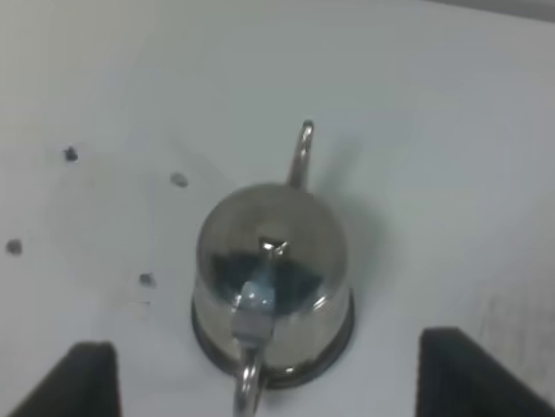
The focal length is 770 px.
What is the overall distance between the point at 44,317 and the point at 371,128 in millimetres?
246

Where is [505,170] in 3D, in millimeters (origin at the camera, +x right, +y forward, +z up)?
(147, 512, 25)

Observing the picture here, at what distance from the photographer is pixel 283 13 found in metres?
0.581

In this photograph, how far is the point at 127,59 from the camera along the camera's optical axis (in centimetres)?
55.8

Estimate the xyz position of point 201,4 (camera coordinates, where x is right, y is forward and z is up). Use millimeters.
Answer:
(-58, 586, 157)

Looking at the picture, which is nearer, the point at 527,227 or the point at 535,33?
the point at 527,227

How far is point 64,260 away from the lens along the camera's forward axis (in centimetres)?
47.8

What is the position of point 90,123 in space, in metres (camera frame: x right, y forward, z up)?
(-0.131, 0.530, 0.059)

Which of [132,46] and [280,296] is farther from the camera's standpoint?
[132,46]

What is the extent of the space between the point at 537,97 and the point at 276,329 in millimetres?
280

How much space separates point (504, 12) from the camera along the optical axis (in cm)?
61.7

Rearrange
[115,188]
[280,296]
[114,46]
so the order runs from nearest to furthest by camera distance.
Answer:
[280,296] → [115,188] → [114,46]

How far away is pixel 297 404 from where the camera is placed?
17.13 inches

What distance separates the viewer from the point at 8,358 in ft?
1.466

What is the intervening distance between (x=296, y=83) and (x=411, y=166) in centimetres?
10.2

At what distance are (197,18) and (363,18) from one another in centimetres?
12.5

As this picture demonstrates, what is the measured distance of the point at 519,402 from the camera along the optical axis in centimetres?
10.0

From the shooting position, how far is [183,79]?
549 millimetres

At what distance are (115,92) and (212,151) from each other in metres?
0.088

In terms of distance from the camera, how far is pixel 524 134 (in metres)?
0.525

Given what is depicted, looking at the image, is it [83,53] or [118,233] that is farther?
[83,53]

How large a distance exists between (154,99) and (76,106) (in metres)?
0.056

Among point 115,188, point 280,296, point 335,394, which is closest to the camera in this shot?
point 280,296
